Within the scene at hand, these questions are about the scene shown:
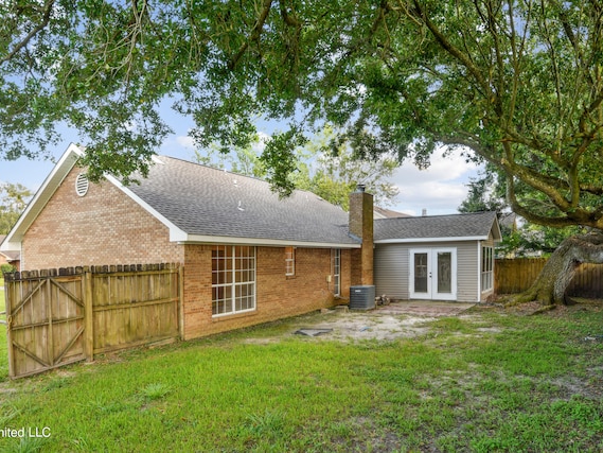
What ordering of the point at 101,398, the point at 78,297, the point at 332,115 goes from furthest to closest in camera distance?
the point at 332,115
the point at 78,297
the point at 101,398

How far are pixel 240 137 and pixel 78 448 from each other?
639 centimetres

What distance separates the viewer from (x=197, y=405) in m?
5.16

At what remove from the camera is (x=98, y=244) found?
37.2 ft

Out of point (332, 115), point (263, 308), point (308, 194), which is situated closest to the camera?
point (332, 115)

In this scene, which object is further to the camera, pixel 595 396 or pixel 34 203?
pixel 34 203

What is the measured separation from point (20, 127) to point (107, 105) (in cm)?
168

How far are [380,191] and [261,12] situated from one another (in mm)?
32415

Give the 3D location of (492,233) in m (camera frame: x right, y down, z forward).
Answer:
(8.32, 0.32, 17.52)

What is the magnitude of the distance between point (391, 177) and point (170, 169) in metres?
26.5

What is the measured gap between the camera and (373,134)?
43.5ft

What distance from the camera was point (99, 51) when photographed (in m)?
5.04

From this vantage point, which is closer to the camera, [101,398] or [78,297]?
[101,398]

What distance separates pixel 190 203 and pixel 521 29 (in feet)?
28.6

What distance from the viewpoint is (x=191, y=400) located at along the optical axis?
17.6 feet

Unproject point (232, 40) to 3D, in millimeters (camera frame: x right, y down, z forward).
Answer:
(-989, -2663, 5723)

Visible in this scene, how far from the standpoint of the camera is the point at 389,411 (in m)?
5.03

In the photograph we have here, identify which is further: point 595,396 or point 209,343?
point 209,343

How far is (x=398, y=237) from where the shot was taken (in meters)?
17.0

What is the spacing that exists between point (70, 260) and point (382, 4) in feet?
37.3

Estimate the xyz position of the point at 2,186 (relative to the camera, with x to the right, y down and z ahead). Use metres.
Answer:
(-35.45, -4.78, 46.95)

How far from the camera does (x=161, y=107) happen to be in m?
8.32

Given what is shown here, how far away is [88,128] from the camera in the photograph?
8.03m
